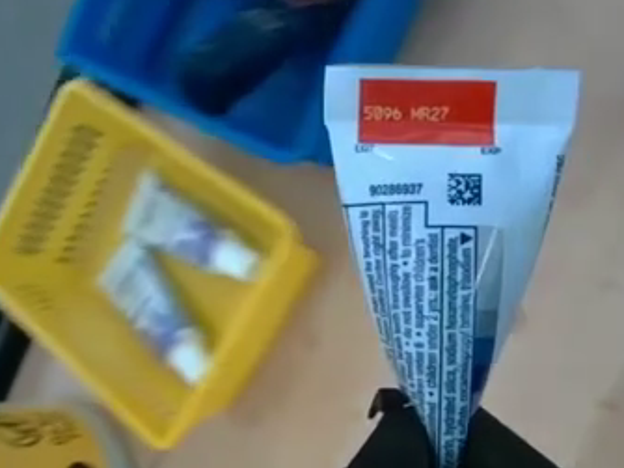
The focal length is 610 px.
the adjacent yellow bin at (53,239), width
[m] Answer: 0.150 m
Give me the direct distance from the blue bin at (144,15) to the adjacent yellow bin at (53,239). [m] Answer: 0.128 m
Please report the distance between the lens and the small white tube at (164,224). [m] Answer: 0.318 m
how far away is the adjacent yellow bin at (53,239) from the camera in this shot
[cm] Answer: 32.5 cm
